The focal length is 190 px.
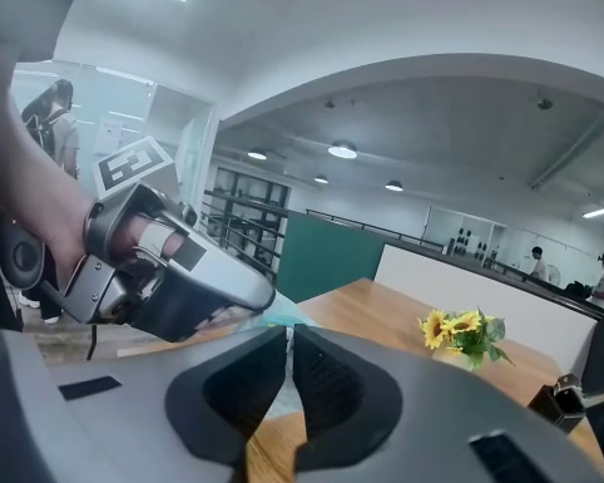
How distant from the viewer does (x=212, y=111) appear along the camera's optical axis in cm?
231.6

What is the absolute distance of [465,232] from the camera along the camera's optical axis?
4716mm

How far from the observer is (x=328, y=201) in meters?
5.74

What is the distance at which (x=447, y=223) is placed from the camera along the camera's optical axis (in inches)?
198.15

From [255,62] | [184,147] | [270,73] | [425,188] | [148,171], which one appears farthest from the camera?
[425,188]

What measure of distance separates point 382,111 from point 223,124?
9.328ft

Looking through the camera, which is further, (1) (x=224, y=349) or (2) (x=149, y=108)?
(2) (x=149, y=108)

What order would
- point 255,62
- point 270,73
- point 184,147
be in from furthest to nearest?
point 184,147 → point 255,62 → point 270,73

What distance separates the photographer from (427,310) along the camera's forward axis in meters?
0.71

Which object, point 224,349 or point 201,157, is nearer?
point 224,349

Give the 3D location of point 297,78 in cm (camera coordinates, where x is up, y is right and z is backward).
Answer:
(160.0, -2.5, -150.4)

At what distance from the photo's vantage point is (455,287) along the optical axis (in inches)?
27.41

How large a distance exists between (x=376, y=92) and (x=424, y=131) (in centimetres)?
140.4

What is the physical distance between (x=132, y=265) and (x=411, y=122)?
431.4 centimetres

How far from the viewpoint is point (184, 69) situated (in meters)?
1.78

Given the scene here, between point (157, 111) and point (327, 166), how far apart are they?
4.25m

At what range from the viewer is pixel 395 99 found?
2554mm

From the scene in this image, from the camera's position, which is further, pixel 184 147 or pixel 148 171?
pixel 184 147

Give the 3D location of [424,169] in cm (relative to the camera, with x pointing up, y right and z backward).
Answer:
(191.6, 336.9, -453.1)

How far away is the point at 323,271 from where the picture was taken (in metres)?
1.18

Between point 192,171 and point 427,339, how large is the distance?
10.833 feet

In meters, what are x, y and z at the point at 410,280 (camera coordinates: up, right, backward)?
(-0.186, 0.513, -0.832)

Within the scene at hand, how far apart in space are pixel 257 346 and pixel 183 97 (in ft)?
10.95
